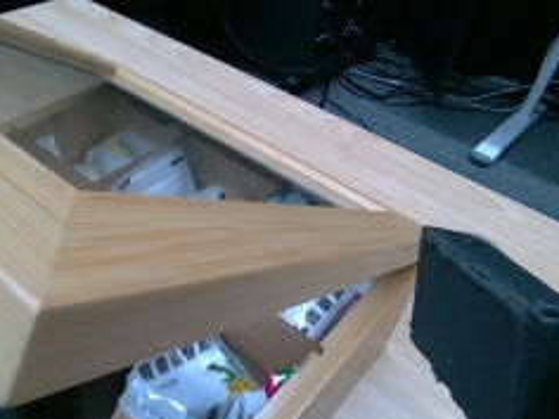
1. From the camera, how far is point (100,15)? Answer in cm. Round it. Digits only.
59
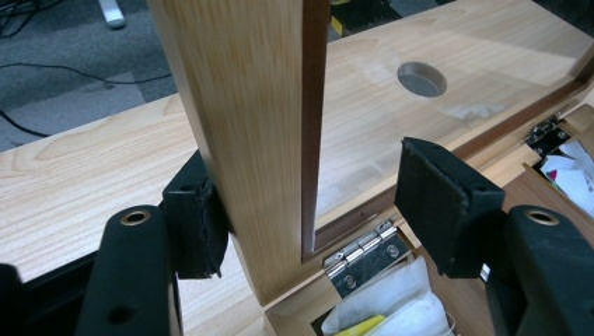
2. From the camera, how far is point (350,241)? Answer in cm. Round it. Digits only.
13
